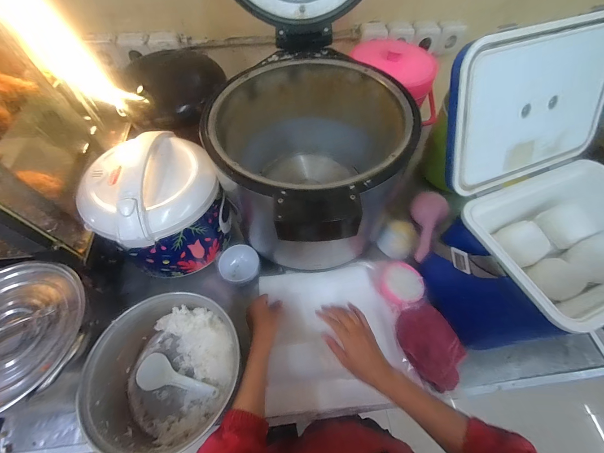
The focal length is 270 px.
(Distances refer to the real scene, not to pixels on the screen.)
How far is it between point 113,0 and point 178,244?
26.89 inches

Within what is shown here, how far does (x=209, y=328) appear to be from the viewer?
1.627 ft

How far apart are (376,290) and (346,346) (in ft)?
0.588

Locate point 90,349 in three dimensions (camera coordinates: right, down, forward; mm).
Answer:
(-340, 197, 428)

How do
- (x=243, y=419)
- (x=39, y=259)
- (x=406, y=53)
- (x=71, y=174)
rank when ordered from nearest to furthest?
(x=243, y=419)
(x=39, y=259)
(x=71, y=174)
(x=406, y=53)

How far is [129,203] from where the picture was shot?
17.55 inches

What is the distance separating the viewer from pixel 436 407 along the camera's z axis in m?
0.403

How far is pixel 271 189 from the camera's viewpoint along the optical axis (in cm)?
38.4

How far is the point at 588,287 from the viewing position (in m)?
0.491

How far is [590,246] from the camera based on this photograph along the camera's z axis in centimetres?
50.3

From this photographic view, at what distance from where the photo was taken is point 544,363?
56.0cm

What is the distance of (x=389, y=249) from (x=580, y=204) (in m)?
0.366

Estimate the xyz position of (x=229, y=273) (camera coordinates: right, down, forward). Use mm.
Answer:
(-172, 111, 631)

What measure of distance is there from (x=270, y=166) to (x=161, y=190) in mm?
303

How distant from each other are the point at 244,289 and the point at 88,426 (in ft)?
1.095

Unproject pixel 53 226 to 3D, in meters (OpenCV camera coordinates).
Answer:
(-0.435, 0.000, 0.466)

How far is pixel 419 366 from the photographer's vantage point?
1.687 feet

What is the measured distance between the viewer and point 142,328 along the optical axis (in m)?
0.522

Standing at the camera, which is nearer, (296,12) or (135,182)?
(135,182)

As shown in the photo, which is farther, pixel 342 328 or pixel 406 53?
pixel 406 53

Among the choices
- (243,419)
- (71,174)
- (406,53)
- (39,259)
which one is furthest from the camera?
(406,53)

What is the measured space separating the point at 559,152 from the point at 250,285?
66.2 cm

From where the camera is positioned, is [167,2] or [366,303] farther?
[167,2]
